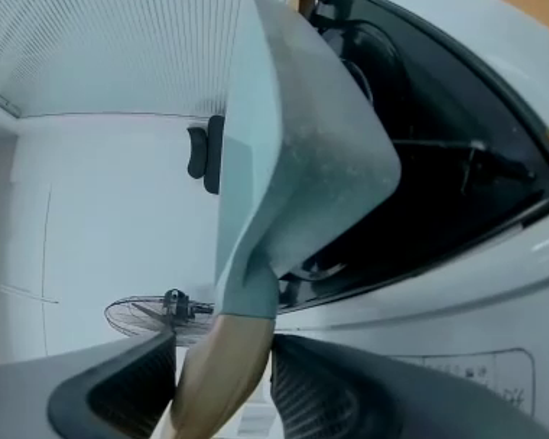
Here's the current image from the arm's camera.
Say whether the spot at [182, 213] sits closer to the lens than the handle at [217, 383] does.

No

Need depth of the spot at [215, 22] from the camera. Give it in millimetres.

~542 mm

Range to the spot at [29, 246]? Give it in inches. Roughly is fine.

~37 in

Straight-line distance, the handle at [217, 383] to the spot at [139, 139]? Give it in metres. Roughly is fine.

~1.51 m

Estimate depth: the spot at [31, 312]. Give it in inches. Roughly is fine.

~36 in

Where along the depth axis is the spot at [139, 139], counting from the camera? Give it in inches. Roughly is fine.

~46 in

